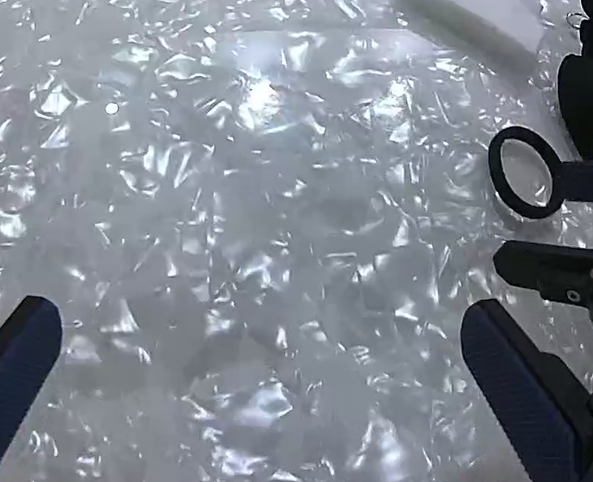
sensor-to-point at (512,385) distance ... 9 cm.
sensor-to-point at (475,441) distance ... 17 cm.
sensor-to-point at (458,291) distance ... 19 cm.
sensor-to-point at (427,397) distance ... 17 cm.
